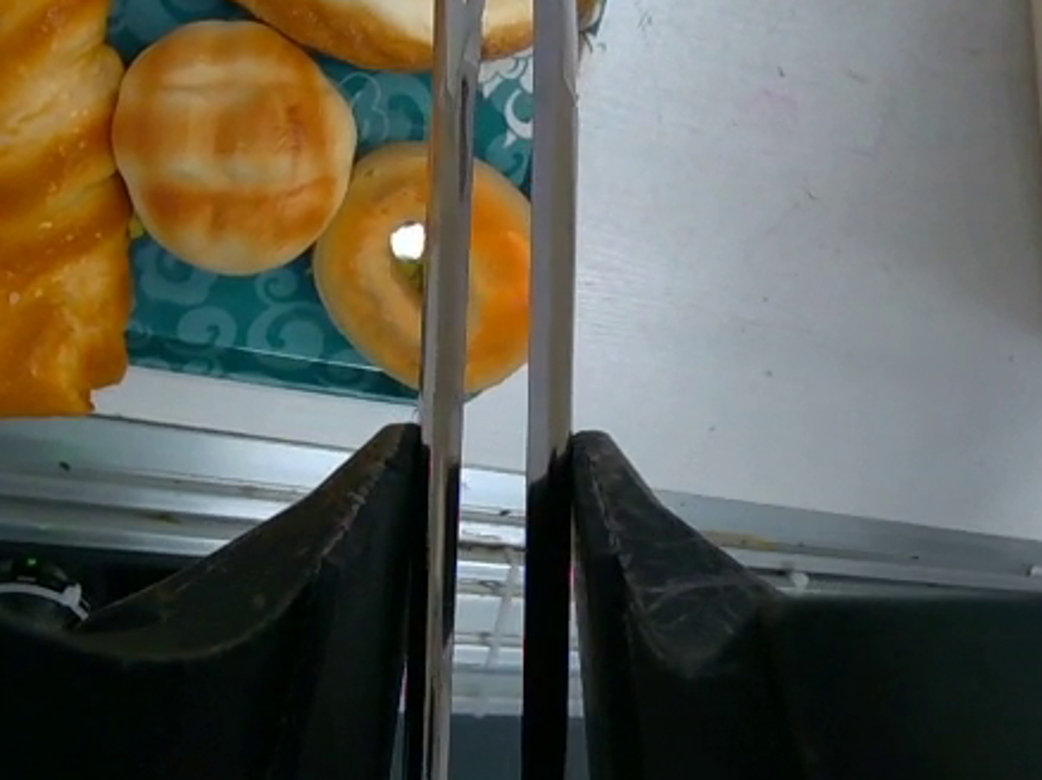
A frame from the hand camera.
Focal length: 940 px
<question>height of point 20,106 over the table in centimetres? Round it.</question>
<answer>5 centimeters.</answer>
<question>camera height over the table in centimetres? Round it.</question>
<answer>37 centimeters.</answer>
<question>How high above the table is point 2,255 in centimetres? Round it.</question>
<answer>5 centimeters.</answer>
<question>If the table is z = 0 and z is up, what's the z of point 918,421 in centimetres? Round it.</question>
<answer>0 centimeters.</answer>
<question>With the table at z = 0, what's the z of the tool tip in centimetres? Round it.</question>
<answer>24 centimeters.</answer>
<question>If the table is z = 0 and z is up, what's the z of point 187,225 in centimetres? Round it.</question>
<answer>7 centimeters.</answer>
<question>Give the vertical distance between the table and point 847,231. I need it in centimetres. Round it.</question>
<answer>0 centimeters.</answer>
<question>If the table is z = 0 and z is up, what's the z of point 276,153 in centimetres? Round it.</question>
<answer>7 centimeters.</answer>
